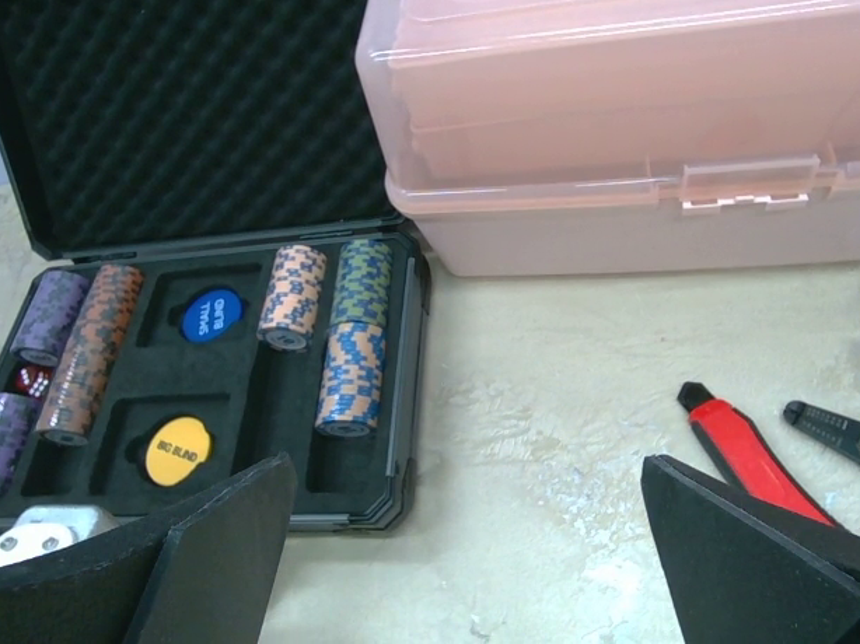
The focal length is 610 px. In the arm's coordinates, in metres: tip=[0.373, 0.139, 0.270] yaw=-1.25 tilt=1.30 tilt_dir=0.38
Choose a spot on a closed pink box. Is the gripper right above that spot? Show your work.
Closed pink box: pixel (713, 126)
Where the gripper would land: (564, 599)
Error right in the picture ≈ 0.112 m
Error up in the picture ≈ 0.209 m
Picture right, in the arm's axes = (cos(yaw), sin(yaw)) = (cos(-1.25), sin(-1.25)) = (0.315, -0.949)
Picture up, in the arm's axes = (-sin(yaw), cos(yaw)) = (0.949, 0.315)
Move = error right · picture right + error up · picture up = 0.112 · (0.315, -0.949) + 0.209 · (0.949, 0.315) = (0.234, -0.040) m
Target = tip + move = (0.373, 0.139) + (0.234, -0.040) = (0.607, 0.099) m
Length of the move = √(0.234² + (-0.040)²) = 0.237 m
Lined up (within 0.02 m)? 0.237 ≥ 0.02, so no
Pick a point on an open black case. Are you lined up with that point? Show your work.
Open black case: pixel (195, 112)
Where the gripper would land: (564, 599)
Error right in the picture ≈ -0.243 m
Error up in the picture ≈ 0.334 m
Picture right, in the arm's axes = (cos(yaw), sin(yaw)) = (cos(-1.25), sin(-1.25)) = (0.315, -0.949)
Picture up, in the arm's axes = (-sin(yaw), cos(yaw)) = (0.949, 0.315)
Move = error right · picture right + error up · picture up = -0.243 · (0.315, -0.949) + 0.334 · (0.949, 0.315) = (0.240, 0.336) m
Target = tip + move = (0.373, 0.139) + (0.240, 0.336) = (0.613, 0.475) m
Length of the move = √(0.240² + 0.336²) = 0.413 m
Lined up (within 0.02 m)? 0.413 ≥ 0.02, so no
